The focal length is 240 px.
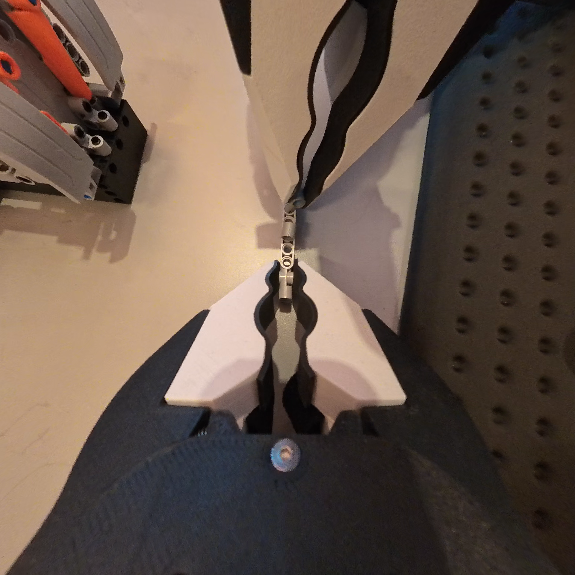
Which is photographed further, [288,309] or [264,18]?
[288,309]

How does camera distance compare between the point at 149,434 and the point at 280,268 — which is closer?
the point at 149,434

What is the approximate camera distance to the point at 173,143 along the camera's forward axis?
17.0 centimetres

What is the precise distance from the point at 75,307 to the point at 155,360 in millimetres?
116

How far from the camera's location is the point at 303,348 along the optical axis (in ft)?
0.26

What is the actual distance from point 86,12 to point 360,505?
0.677 feet

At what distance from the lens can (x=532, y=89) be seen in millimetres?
167

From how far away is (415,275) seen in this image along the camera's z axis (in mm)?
153

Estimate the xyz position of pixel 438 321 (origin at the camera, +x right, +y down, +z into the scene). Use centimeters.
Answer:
(8.7, 1.9, 13.8)

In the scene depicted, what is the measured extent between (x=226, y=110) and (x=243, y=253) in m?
0.11

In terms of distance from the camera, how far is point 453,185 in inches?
6.06

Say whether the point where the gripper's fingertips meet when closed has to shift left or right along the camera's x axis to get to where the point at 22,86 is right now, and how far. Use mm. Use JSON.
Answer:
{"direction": "left", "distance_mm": 117}

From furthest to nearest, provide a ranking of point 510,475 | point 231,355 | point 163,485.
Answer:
point 510,475 > point 231,355 > point 163,485

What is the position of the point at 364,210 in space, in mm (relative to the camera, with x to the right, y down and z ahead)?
(54, -54, 168)

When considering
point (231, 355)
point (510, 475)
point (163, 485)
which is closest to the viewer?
point (163, 485)

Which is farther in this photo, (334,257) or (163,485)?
(334,257)

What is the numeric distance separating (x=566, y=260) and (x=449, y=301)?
7.8cm

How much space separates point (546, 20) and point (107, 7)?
0.33 meters

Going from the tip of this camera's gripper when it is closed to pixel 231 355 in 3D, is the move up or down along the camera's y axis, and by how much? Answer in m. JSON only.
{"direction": "down", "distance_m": 0.037}

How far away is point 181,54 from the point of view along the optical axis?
0.18m

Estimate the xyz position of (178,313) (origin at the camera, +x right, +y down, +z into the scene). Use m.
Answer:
(-0.068, 0.016, 0.150)

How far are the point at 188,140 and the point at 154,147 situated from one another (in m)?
0.02

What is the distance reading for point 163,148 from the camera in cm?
16.9

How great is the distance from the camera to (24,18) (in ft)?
0.32

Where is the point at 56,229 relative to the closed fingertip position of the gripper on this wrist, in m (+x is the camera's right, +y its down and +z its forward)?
(-0.149, -0.022, 0.004)

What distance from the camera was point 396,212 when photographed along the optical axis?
6.64 inches

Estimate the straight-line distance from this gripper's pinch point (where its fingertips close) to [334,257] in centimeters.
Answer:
3.3
